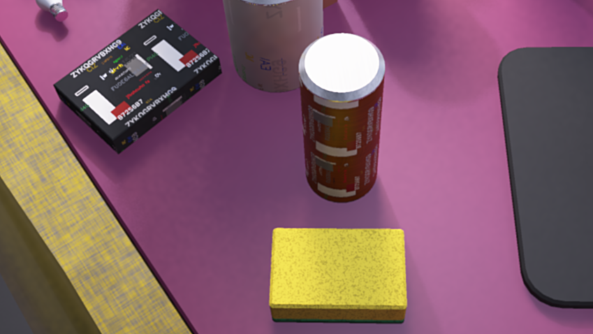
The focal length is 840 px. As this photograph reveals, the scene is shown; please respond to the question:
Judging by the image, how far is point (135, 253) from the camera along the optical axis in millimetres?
1388

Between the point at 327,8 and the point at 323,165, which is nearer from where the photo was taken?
the point at 323,165

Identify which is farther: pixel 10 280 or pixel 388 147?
pixel 388 147

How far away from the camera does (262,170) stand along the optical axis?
0.63 metres

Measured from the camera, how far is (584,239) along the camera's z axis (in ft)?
1.90

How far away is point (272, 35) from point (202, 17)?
131mm

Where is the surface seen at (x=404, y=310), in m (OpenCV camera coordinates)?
(0.070, 0.093, 0.543)

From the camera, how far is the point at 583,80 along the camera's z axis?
650 millimetres

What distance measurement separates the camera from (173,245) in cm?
60.1

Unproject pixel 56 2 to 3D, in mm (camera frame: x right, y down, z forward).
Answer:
(-204, -139, 707)

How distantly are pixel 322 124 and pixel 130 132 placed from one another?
180mm

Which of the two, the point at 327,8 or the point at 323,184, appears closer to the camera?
the point at 323,184

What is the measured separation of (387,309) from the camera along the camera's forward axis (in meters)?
0.54

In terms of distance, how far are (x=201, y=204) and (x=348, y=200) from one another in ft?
0.36

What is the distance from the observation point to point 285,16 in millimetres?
589

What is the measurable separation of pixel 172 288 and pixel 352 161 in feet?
0.51

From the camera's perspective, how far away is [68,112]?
2.190ft
